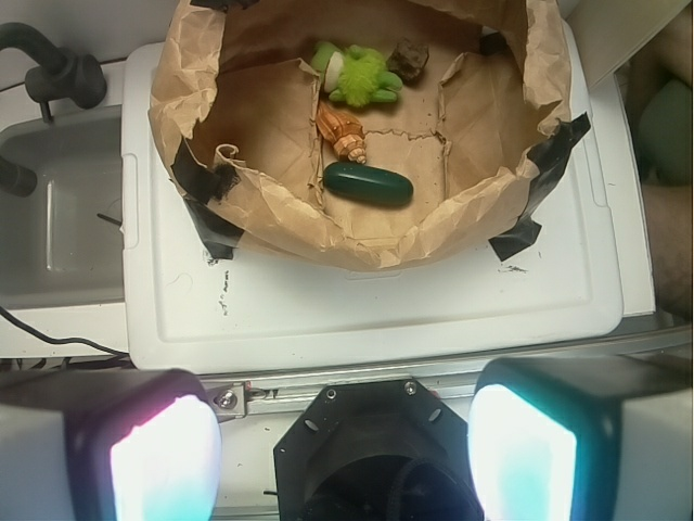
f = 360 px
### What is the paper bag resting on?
The paper bag is resting on a white plastic lid or board.

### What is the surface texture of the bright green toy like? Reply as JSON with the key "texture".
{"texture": "fuzzy"}

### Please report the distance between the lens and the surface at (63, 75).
28.9cm

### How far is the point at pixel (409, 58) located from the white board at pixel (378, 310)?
20.3cm

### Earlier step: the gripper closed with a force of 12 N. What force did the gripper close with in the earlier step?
The gripper closed with a force of 12 N.

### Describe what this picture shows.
An open brown paper bag held with black tape sits on a white plastic surface beside a grey sink, with a few small objects inside it and the gripper's two glowing fingers in the foreground.

